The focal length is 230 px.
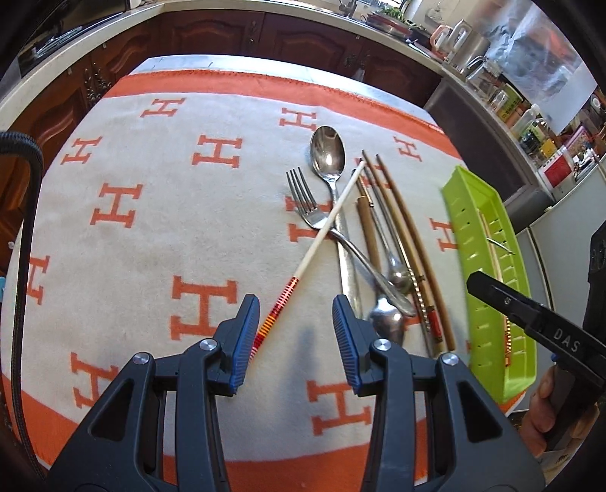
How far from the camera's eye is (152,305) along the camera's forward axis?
0.430 ft

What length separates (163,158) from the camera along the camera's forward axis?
0.617 ft

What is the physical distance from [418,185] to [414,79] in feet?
2.691

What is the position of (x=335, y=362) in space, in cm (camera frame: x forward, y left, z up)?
(14.6, -2.7, -8.9)

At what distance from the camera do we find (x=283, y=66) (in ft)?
1.187

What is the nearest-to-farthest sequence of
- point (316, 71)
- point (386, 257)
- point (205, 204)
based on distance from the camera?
point (205, 204)
point (386, 257)
point (316, 71)

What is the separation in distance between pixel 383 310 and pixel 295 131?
0.696ft

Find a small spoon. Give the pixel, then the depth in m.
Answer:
(384, 322), 0.160 m

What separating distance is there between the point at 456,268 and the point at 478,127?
69.8 centimetres

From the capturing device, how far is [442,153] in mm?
359

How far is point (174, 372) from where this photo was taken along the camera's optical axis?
0.065 m

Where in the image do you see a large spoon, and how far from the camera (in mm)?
(327,155), 222 mm

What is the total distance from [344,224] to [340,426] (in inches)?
6.59

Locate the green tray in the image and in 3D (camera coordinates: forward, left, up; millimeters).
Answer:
(470, 242), at (219, -204, -6)

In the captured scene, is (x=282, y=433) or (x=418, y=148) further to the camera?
(x=418, y=148)

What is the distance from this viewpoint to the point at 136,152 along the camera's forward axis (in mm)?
183

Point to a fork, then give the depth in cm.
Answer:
[303, 197], 20.1 cm

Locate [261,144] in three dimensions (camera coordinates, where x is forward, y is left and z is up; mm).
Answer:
(228, 38, 97)

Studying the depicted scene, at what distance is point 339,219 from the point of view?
204 mm

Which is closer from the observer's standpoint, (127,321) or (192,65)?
(127,321)

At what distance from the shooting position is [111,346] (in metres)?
0.107
